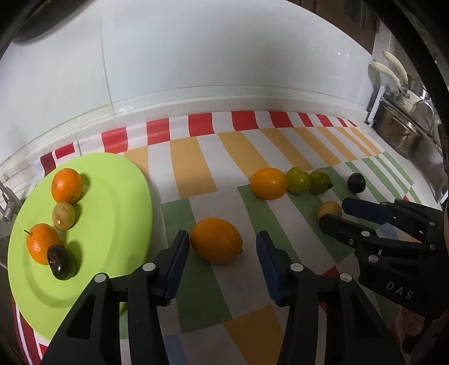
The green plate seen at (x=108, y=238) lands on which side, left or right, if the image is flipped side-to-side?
right

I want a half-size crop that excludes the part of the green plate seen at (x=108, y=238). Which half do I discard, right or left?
left

